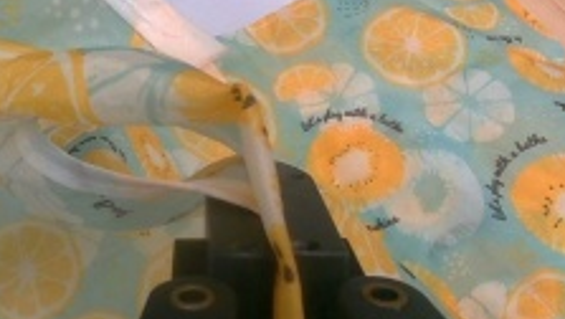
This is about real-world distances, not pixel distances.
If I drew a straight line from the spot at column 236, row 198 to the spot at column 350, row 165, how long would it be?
176 millimetres.
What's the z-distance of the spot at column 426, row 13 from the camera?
314 millimetres.
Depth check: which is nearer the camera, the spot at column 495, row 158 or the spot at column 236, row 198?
The spot at column 236, row 198.
